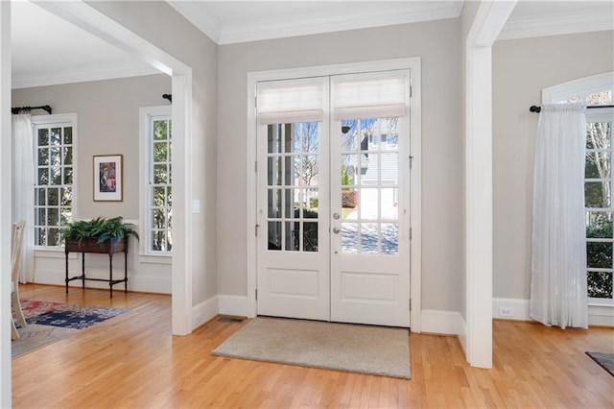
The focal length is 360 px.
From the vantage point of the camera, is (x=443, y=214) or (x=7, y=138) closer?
(x=7, y=138)

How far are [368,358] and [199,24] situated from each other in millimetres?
3403

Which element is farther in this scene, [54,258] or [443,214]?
[54,258]

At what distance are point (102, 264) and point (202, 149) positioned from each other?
272 cm

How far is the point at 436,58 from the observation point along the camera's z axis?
11.1ft

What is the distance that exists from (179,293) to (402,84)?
2869mm

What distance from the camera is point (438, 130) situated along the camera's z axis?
338 centimetres

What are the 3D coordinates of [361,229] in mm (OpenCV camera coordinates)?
(534, 251, 3588)

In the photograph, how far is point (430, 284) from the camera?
3410 mm

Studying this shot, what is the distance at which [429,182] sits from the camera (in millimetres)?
3404

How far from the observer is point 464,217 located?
9.91 feet

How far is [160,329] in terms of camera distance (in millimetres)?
3492

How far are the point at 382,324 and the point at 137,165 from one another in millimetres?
3761

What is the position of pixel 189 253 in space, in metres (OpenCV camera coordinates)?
(-1.10, 0.46, 3.42)

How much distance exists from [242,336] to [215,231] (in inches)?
45.9

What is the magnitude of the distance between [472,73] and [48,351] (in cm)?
402

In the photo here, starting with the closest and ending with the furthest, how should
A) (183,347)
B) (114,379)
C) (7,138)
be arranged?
1. (7,138)
2. (114,379)
3. (183,347)

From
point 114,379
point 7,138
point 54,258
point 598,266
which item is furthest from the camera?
point 54,258

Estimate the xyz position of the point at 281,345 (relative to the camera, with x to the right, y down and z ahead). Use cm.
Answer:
(-22, 119, 308)

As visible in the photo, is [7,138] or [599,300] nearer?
[7,138]

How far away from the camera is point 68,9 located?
225cm

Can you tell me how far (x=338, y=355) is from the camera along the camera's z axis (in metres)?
2.87

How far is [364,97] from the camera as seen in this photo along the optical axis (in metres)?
3.55
